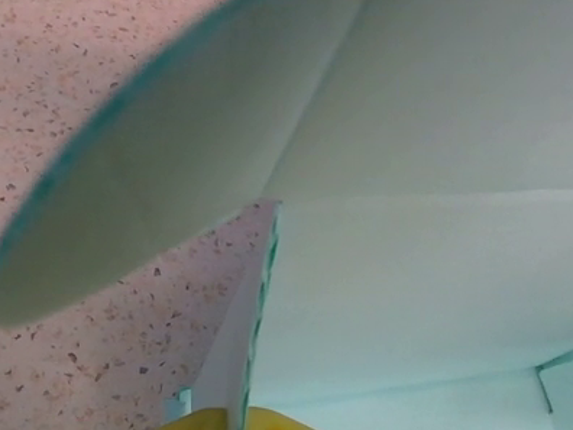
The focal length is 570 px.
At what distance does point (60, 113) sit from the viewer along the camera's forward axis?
9.83 inches

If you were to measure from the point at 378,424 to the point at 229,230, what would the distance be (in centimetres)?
9.8

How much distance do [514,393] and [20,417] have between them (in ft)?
0.616

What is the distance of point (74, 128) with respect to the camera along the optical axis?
247 mm

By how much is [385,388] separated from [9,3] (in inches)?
10.14

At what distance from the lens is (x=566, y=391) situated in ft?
0.746

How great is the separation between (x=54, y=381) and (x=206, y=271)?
72mm

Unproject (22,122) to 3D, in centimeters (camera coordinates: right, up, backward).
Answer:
(-11.8, 4.2, -24.1)

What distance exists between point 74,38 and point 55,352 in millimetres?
164

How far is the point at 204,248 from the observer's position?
23.4 centimetres

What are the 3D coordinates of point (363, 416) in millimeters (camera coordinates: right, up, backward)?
(28, -74, -209)

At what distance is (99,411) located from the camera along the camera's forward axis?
0.614ft

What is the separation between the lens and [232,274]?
0.231m

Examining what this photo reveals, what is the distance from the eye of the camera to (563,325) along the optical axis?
18.8 centimetres

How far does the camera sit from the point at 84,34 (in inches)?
11.06

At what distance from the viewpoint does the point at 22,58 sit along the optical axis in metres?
0.261

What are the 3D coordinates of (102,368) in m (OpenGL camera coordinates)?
(-0.066, -0.055, -0.195)
